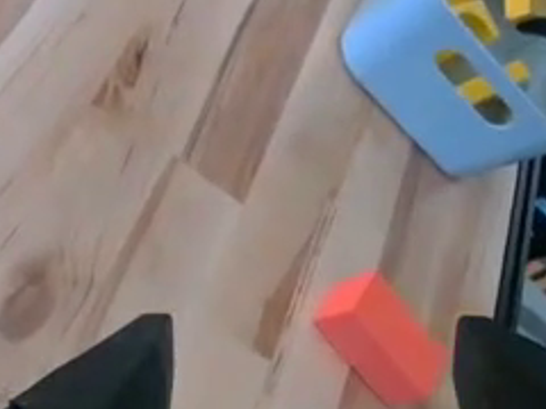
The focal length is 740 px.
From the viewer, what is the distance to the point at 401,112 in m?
0.447

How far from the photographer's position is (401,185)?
17.40 inches

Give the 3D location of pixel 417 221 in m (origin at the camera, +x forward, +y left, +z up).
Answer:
(0.440, -0.085, -0.010)

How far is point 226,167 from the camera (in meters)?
0.367

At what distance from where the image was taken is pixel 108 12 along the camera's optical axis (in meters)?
0.355

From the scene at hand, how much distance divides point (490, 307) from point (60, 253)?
0.895ft

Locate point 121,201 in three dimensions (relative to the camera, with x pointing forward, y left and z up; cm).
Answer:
(32.5, 6.7, 0.1)

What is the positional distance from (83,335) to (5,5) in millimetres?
149

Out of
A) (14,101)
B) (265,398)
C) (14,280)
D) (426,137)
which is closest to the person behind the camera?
(14,280)

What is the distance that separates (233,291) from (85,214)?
78mm

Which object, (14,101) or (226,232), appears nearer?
(14,101)

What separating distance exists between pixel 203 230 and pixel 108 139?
60mm

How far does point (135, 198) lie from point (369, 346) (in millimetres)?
131

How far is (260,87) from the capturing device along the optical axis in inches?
15.71

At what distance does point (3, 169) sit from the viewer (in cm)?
29.7

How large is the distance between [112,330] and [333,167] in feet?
0.540

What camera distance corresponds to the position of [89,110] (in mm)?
331

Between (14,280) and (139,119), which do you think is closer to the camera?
(14,280)

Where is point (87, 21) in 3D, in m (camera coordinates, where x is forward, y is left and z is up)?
(0.346, 0.087, 0.086)

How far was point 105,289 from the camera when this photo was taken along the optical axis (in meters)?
0.306

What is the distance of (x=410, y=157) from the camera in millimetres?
455

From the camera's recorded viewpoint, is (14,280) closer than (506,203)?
Yes

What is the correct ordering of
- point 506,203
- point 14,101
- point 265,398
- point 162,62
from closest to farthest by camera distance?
point 14,101
point 265,398
point 162,62
point 506,203
